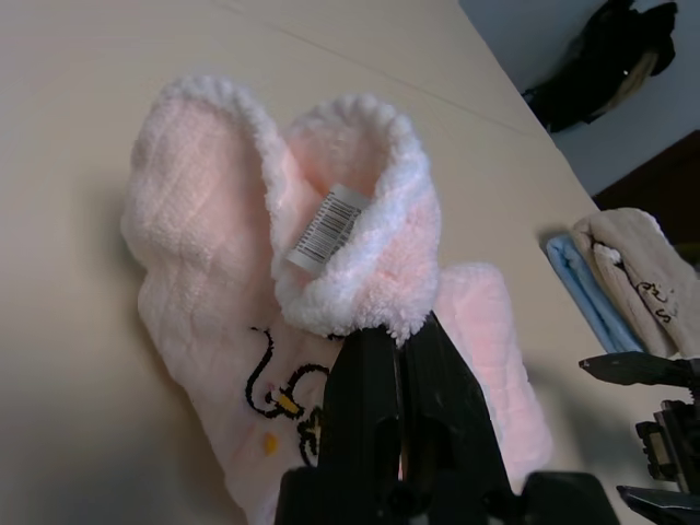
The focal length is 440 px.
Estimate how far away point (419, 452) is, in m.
0.08
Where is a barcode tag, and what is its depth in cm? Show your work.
Location: (326, 234)
Opposite edges: (304, 267), (354, 191)
Apparent size = √((354 − 304)² + (267 − 191)²) = 91 px
Actual size ≈ 2.3 cm
Distance = focal length × actual size ÷ apparent size = 440 × 2.3 ÷ 91 = 11.1 cm
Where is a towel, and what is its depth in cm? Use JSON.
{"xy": [232, 197], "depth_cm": 12.1}
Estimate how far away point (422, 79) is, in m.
0.56
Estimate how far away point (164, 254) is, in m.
0.13
